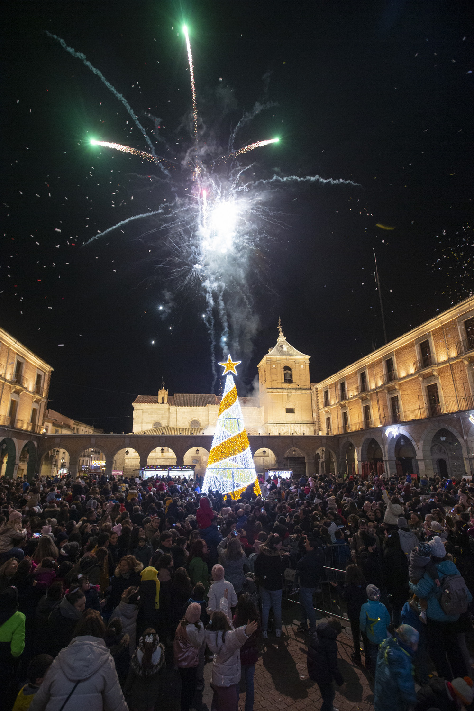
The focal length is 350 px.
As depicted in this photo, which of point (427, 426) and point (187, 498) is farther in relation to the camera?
point (427, 426)

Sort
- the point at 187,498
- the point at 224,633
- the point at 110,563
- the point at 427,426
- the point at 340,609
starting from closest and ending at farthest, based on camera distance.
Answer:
the point at 224,633, the point at 110,563, the point at 340,609, the point at 187,498, the point at 427,426

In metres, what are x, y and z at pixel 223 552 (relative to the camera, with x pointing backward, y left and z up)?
(-4.76, 0.19, -2.65)

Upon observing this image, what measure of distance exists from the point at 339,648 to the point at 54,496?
24.6 ft

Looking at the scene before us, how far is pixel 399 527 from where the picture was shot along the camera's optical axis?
5.25m

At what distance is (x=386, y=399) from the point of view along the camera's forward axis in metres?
23.5

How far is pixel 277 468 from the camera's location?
26.9m

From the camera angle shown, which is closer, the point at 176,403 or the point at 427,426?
the point at 427,426

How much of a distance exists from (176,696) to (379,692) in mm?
2069

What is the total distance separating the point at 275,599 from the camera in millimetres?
4746

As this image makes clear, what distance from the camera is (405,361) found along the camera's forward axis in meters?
21.9

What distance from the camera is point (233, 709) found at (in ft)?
9.42

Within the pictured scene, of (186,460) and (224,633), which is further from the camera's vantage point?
(186,460)

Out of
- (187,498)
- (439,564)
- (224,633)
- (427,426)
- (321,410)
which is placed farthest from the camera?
(321,410)

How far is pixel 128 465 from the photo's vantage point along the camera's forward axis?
36.6m

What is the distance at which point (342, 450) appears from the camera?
28047 millimetres

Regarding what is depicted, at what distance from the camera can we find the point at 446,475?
18.8 meters

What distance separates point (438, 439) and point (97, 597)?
2026 cm

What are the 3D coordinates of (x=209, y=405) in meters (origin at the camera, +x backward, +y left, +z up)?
(-38.34, 2.95, -5.46)

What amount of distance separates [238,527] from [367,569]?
303cm

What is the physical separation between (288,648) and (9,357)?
2349cm

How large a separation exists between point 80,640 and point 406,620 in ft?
11.0

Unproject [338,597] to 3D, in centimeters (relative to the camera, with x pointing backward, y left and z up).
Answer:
(-616, -177, -420)
